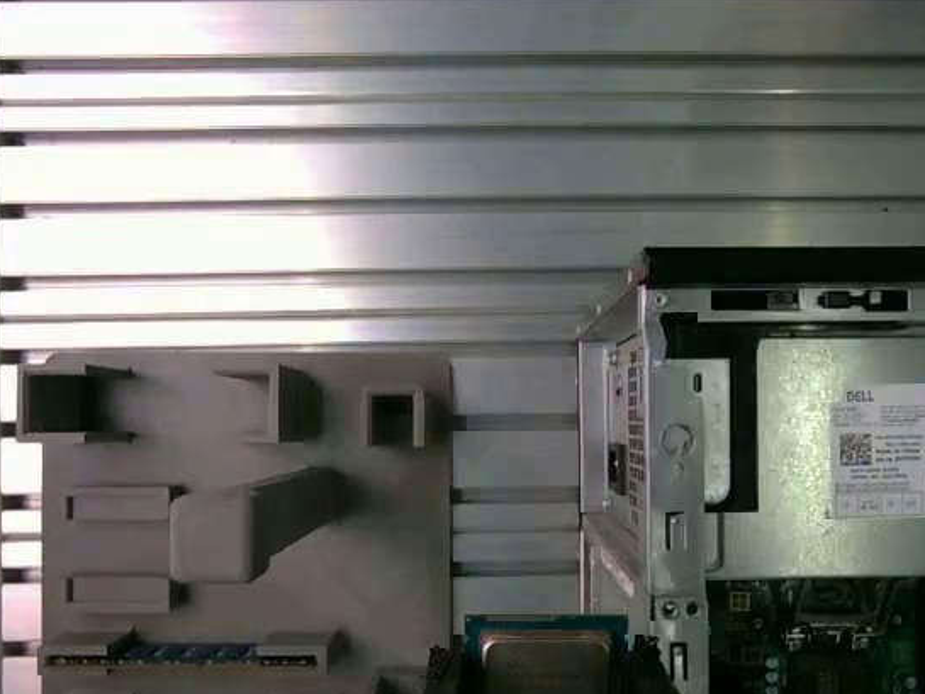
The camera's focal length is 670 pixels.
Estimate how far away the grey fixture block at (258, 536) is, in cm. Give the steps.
True size ≈ 3.1 cm
Opposite edges: (248, 484), (266, 571)
Apparent size = √((266 − 248)² + (571 − 484)²) = 89 px
Depth = focal length × true size / apparent size = 670 × 3.1 / 89 = 23.3 cm
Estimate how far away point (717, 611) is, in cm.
35.2
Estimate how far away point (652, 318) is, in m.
0.200
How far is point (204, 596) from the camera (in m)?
0.356
